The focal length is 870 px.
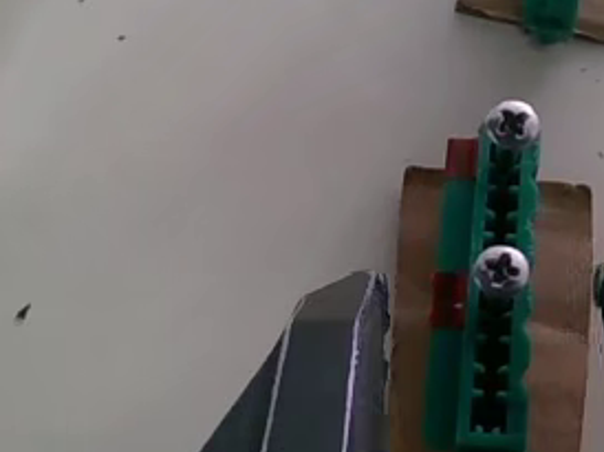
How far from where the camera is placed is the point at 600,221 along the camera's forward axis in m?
0.119

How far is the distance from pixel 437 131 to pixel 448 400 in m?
0.043

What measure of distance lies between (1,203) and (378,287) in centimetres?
6.8

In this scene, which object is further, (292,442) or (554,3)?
(554,3)

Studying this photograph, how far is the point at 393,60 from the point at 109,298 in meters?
0.055

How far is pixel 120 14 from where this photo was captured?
0.145m

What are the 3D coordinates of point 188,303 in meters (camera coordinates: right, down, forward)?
(-0.016, 0.011, 0.126)

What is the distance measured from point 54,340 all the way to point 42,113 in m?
0.037

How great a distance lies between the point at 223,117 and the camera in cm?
13.5

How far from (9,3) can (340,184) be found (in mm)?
66

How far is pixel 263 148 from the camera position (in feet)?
0.434

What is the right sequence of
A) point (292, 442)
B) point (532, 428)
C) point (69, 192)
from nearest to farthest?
point (292, 442) < point (532, 428) < point (69, 192)

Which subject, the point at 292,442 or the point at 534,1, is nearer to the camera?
the point at 292,442

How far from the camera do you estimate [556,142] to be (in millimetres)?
125

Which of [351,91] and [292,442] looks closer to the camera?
[292,442]

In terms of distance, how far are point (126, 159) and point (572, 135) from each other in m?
0.068

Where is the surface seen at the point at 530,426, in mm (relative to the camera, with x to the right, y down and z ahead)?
(29, 25, 105)

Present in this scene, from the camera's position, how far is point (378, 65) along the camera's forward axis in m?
0.134

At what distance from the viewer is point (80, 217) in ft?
0.441

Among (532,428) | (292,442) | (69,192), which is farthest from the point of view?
(69,192)

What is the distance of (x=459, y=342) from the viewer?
103mm

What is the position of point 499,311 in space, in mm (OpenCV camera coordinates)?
(23, 10, 100)

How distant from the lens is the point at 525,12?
0.420 ft
